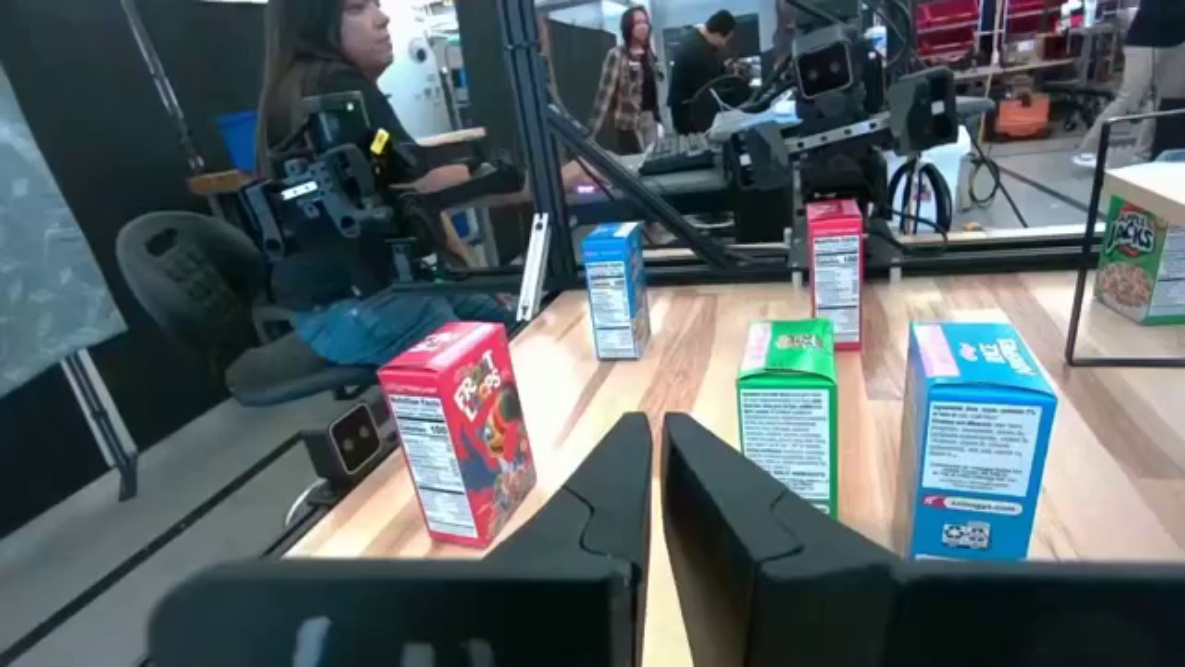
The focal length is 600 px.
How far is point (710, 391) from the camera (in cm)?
50.0
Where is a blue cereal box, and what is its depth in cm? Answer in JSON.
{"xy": [982, 401], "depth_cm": 22.5}
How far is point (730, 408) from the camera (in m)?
0.47
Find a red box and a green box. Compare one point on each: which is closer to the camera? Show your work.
Red box: at (450, 390), depth ≈ 32.9 cm
Green box: at (787, 390), depth ≈ 25.6 cm
Compare the depths: 25.6 < 32.9
Closer: green box
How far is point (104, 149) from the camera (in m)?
2.02
